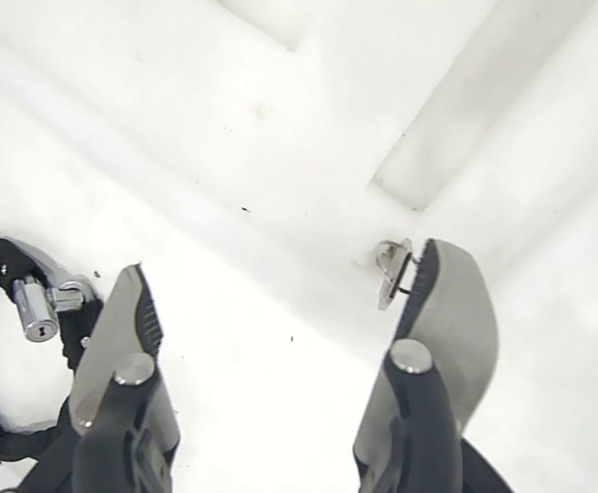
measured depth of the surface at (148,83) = 0.157 metres.
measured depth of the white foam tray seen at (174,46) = 0.151 metres.
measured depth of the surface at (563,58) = 0.118 metres.
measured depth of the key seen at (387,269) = 0.148 metres.
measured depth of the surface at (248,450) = 0.255 metres.
